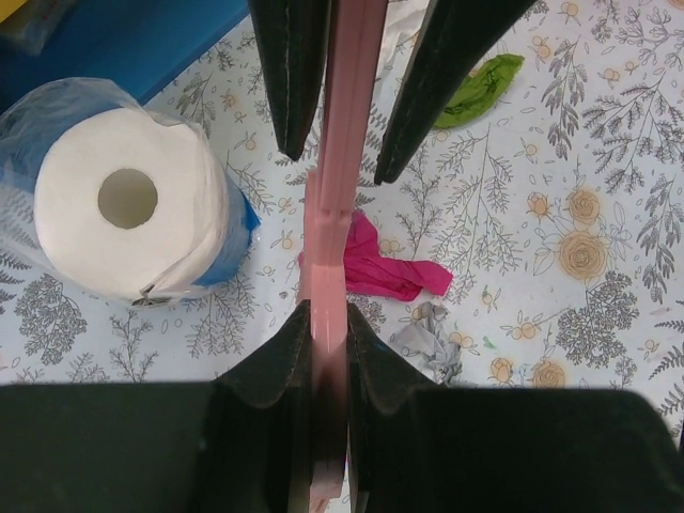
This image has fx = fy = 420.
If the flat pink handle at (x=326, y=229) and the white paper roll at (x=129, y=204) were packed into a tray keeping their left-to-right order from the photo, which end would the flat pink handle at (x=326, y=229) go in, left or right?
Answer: right
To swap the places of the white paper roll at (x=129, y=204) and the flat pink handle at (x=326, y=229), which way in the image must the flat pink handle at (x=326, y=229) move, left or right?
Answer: left
